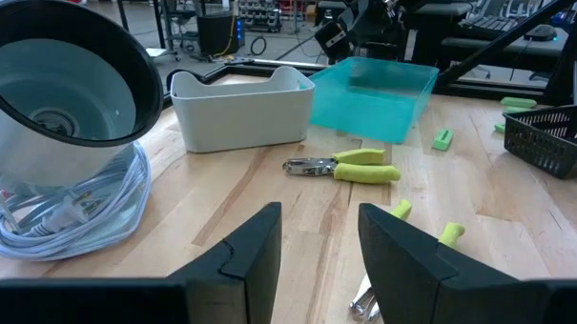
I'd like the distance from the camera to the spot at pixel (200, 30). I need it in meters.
Approx. 3.363 m

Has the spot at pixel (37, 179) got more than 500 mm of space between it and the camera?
Nope

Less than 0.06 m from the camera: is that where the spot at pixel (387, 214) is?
Nope

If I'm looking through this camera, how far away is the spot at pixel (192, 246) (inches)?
Approx. 11.8 in

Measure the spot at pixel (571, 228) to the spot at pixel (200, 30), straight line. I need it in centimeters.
Approx. 361.5 cm

